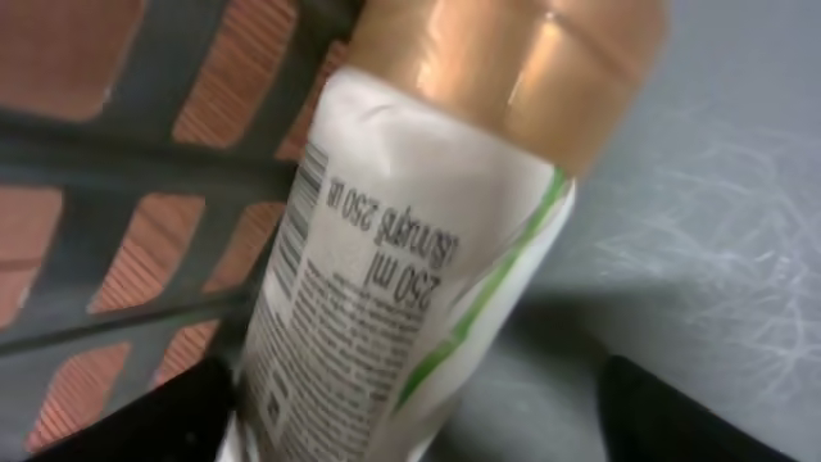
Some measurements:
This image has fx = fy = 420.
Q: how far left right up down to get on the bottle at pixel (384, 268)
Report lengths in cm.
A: Approximately 0.3 centimetres left and 3.8 centimetres up.
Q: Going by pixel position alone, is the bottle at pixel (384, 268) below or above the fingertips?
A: The bottle at pixel (384, 268) appears above the fingertips in the image.
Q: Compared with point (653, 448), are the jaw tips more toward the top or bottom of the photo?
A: The jaw tips are nearer the top of the photo than point (653, 448).
